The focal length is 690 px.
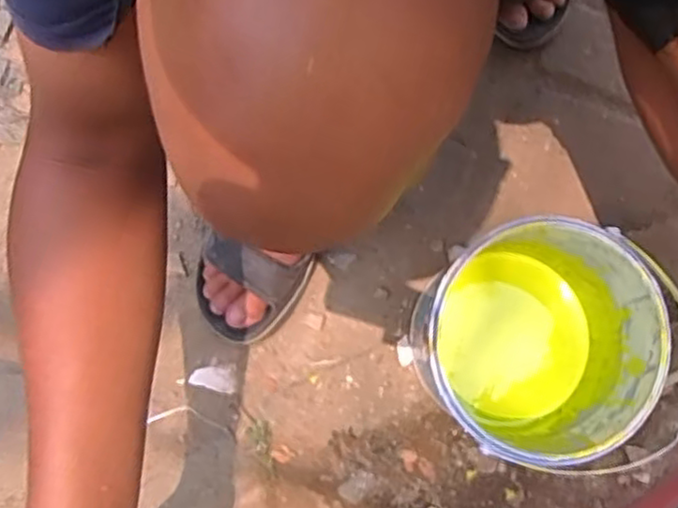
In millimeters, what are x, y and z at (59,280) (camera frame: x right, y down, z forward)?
(-160, 15, 419)

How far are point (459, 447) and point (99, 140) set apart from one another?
43.6 cm

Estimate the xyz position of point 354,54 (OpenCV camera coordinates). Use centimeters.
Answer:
(0.5, -6.1, 21.3)

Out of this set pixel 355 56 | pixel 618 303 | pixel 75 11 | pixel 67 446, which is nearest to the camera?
pixel 355 56

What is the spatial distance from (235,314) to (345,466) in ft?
0.603

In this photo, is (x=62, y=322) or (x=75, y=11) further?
(x=62, y=322)

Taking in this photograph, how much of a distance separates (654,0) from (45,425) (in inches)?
17.55

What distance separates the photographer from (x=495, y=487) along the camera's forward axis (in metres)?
0.665

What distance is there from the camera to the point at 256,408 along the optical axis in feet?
2.285

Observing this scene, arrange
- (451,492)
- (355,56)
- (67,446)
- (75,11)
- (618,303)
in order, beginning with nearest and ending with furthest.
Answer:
1. (355,56)
2. (75,11)
3. (67,446)
4. (618,303)
5. (451,492)

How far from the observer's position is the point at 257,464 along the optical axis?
0.679 metres

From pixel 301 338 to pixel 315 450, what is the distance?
111 mm

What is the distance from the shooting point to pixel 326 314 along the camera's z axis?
2.356 feet

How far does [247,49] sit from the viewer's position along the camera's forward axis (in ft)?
0.700

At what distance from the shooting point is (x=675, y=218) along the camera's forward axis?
0.683 meters

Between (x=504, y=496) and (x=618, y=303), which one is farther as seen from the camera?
(x=504, y=496)

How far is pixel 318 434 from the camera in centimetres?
67.8

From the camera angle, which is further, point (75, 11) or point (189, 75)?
point (75, 11)

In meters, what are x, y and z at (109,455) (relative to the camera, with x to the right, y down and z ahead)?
(-0.134, 0.119, 0.423)

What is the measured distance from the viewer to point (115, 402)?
0.429 metres

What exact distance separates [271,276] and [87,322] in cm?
27.3

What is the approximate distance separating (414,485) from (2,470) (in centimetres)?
40.1

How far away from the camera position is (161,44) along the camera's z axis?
0.749ft
